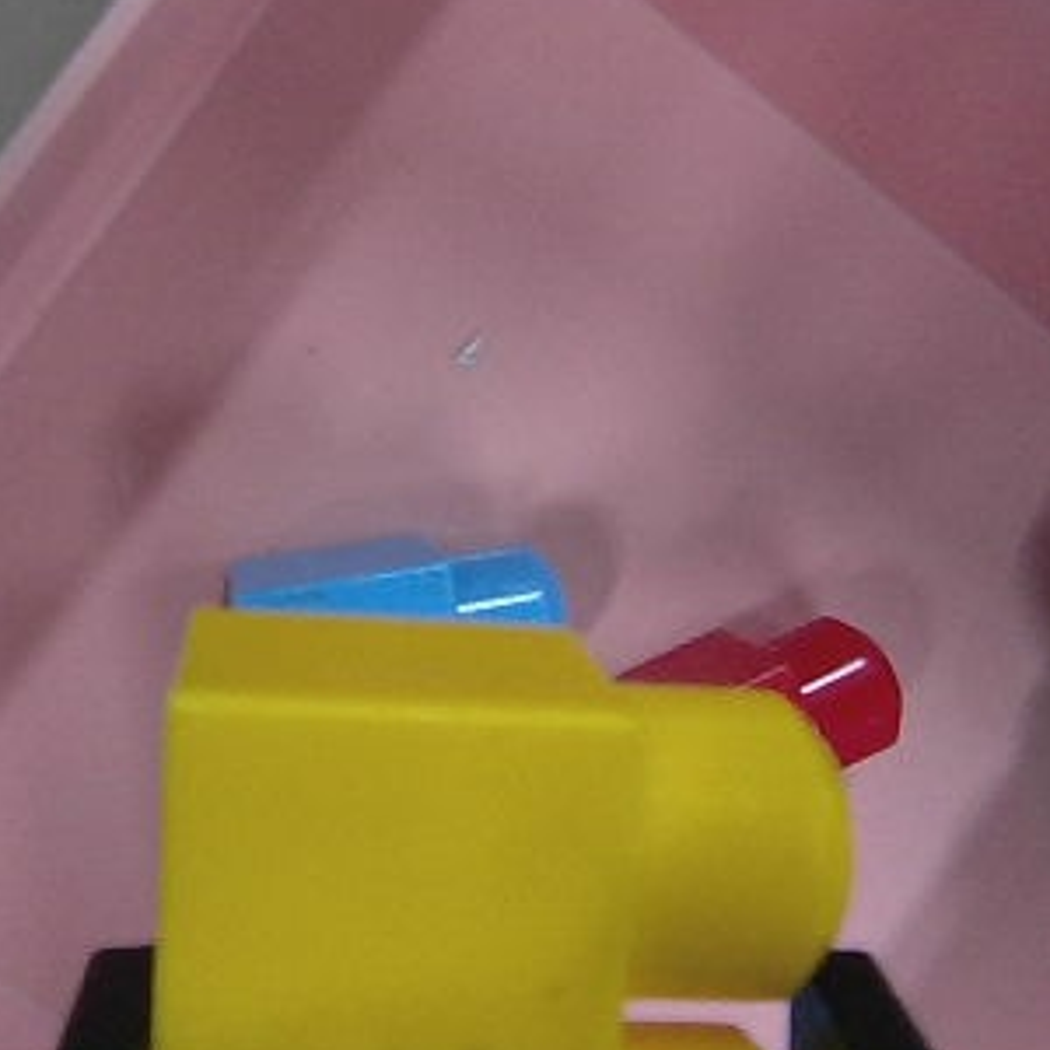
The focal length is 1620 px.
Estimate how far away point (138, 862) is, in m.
0.309
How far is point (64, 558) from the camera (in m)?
0.302
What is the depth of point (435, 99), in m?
0.302
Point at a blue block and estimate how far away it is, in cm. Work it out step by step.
Pixel: (383, 575)
Endpoints: (233, 569), (558, 585)
Size in pixels = sqrt((558 - 233)^2 + (585 - 569)^2) = 325 px
True size: about 5.9 cm
Depth = focal length * true size / size in pixels = 1620 * 5.9 / 325 = 29.4 cm
